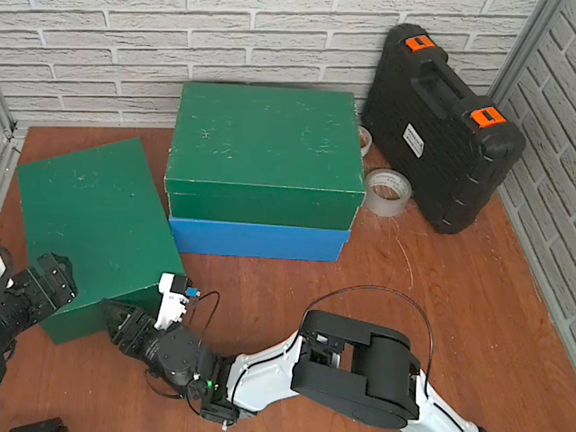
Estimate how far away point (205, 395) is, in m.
0.70
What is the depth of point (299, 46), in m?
1.11
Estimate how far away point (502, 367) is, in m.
0.87
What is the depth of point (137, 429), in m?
0.80
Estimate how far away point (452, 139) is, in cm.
91.0
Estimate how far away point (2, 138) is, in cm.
126.8
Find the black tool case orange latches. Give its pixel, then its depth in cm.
(412, 79), 99.3 cm
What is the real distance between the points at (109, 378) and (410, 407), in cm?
52.4
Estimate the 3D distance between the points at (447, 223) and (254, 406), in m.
0.56
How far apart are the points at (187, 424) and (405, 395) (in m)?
0.41
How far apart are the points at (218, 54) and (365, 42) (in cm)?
32.7
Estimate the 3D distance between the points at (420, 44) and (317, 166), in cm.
36.9
